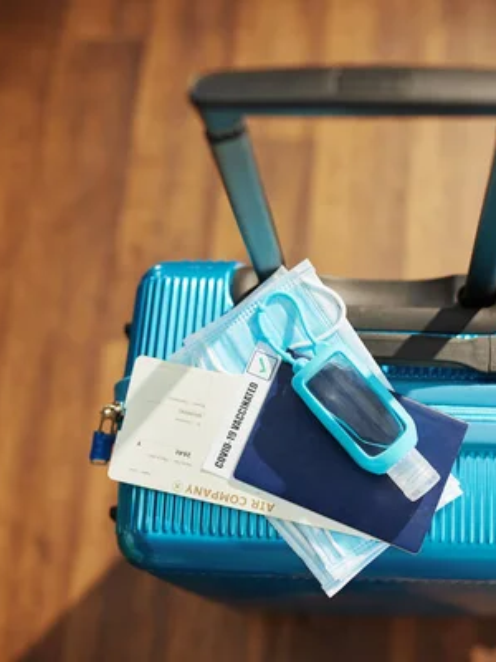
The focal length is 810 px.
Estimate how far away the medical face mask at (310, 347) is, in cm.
61.1
